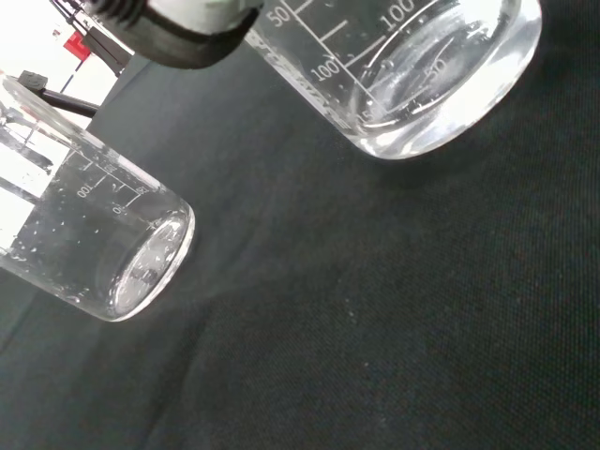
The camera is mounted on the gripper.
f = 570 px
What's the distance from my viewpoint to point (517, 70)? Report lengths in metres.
0.142
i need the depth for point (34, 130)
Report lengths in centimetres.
20.5
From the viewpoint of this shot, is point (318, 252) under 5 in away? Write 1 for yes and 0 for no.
0
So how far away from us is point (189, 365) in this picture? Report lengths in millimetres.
179
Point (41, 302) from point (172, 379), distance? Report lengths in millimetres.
208
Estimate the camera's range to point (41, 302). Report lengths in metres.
0.353
